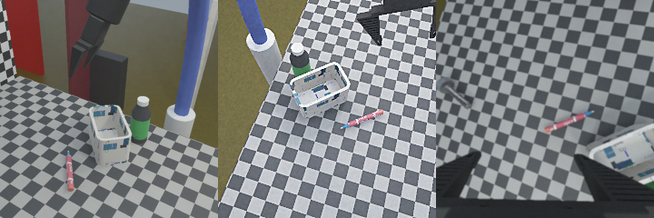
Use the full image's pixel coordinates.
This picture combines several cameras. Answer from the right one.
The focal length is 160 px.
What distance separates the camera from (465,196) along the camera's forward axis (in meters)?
0.434

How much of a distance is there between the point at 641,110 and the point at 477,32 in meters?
0.507

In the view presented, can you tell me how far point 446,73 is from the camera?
490mm

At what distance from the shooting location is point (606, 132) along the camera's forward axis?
0.401 m

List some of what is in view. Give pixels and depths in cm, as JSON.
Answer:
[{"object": "bolt", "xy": [446, 86], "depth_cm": 44.6}, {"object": "bin", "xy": [639, 153], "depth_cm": 38.3}, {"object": "marker", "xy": [567, 121], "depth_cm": 40.3}]

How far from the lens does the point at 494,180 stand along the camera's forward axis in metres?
0.427

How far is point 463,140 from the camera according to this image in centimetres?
45.5

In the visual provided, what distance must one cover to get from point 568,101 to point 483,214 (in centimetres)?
38.2

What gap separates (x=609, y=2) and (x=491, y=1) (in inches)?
13.41

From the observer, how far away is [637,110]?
1.304 feet

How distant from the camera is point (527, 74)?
448 millimetres

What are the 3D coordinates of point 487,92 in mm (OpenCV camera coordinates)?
(-170, -48, 460)

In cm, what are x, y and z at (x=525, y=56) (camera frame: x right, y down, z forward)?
(-5.7, -14.9, 45.5)

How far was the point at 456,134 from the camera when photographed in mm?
460
